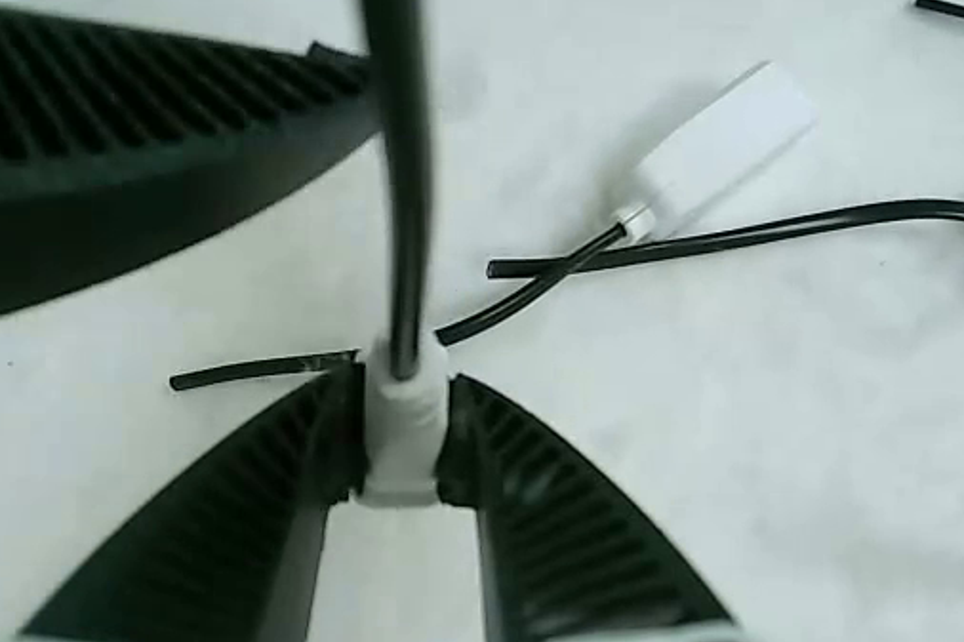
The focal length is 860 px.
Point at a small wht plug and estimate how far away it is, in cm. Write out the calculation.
Position in the image: (402, 441)
Edge pixels: (363, 419), (447, 420)
Size in pixels = √((447 - 363)² + (420 - 419)²) = 84 px
True size ≈ 1.3 cm
Depth = focal length × true size / size in pixels = 860 × 1.3 / 84 = 13.3 cm
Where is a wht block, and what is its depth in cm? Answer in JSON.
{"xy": [711, 138], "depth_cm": 23.3}
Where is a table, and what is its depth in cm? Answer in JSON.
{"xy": [808, 463], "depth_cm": 20.8}
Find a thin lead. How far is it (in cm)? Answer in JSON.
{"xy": [551, 271], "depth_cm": 23.1}
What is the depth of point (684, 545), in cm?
20.4
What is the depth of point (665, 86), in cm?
26.9
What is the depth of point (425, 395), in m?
0.126
